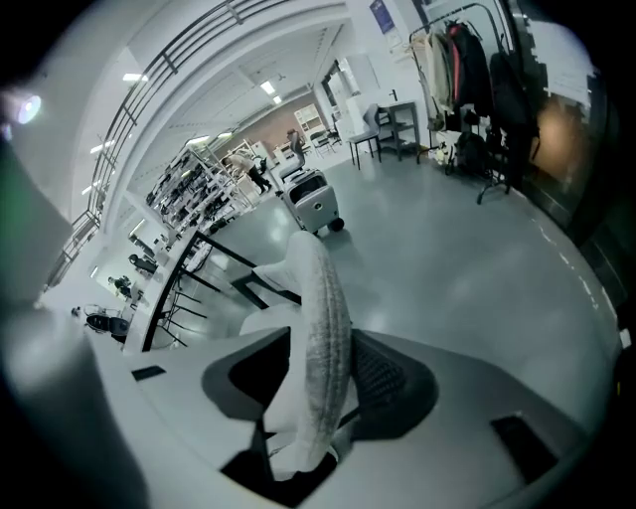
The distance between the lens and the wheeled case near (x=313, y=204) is 36.4 in.
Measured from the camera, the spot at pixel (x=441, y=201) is 40.5 in away.
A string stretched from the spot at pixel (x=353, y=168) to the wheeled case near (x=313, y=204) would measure 63.6 in.
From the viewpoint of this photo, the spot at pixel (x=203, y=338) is 46.9 in away.
